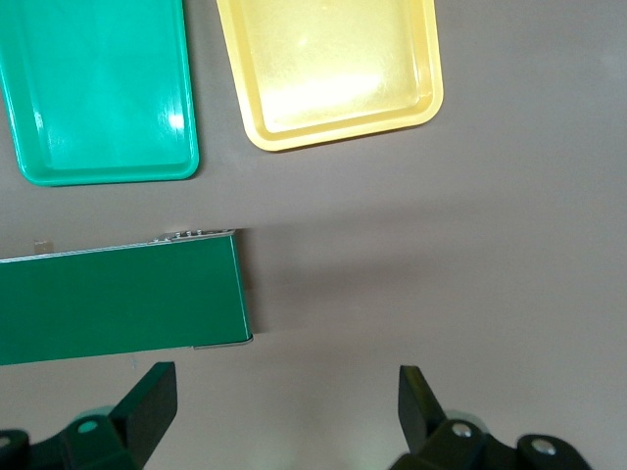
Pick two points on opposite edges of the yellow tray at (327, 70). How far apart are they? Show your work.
Actual size ≈ 26.7 cm
Opposite edges: (233, 77), (439, 55)
Apparent size = √((439 - 233)² + (77 - 55)²) = 207 px
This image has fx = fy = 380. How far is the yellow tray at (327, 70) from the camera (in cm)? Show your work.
Depth = focal length · actual size / apparent size = 380 · 26.7 / 207 = 49.0 cm
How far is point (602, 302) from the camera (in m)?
0.575
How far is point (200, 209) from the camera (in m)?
0.554
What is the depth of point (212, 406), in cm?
62.4
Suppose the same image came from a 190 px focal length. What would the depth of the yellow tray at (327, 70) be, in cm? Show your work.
Depth = focal length · actual size / apparent size = 190 · 26.7 / 207 = 24.5 cm
